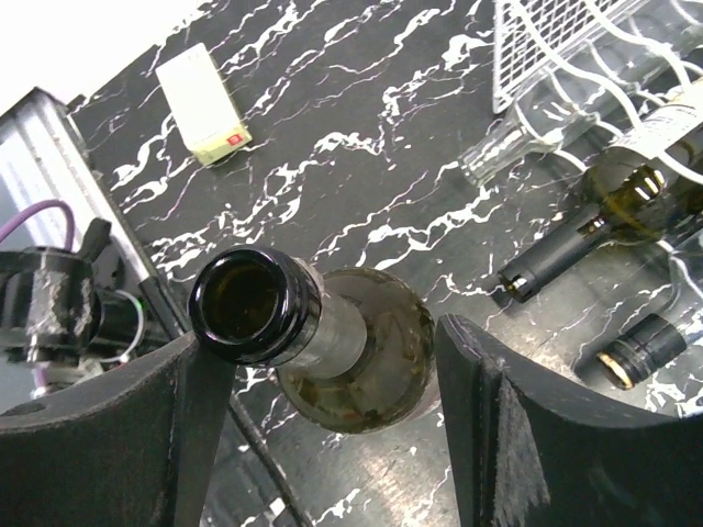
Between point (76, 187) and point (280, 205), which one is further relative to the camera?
point (76, 187)

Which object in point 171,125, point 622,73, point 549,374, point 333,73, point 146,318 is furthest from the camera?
point 171,125

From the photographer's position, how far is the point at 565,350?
35.4 centimetres

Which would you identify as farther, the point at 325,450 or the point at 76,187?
the point at 76,187

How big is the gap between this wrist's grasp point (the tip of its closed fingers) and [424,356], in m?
0.052

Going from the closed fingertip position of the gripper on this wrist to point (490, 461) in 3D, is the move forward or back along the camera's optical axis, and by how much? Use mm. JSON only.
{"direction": "back", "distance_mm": 58}

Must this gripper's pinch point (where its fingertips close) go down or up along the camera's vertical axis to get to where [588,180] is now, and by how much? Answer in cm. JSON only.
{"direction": "up", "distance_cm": 7.8}

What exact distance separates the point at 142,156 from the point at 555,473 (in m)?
0.524

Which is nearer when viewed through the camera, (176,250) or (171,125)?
(176,250)

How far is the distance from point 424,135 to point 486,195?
0.264 feet

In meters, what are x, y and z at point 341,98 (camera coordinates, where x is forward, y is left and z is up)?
(0.462, 0.010, 0.160)

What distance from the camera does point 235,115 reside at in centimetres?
44.3

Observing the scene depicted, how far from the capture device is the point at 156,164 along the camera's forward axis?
49.6 cm

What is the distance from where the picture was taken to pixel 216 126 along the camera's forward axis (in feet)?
1.459

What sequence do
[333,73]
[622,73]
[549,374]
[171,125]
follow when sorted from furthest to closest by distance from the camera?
[171,125] → [333,73] → [622,73] → [549,374]

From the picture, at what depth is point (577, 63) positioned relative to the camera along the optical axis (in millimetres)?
382

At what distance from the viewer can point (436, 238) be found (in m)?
0.402

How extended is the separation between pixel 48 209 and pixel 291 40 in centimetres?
31.4

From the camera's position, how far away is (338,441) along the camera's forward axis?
377mm

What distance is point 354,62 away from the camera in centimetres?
46.9

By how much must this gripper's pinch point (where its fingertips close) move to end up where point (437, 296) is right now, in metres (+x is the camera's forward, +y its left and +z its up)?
(0.239, -0.075, -0.008)

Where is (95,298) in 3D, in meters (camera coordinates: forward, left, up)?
(0.372, 0.199, -0.027)

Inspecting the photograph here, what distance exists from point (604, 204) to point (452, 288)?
128mm

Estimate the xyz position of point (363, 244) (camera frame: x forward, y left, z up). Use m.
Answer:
(0.417, -0.010, 0.017)

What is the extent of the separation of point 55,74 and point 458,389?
2.052 feet

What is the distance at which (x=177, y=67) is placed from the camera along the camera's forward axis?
478mm

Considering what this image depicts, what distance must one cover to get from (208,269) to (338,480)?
1.015ft
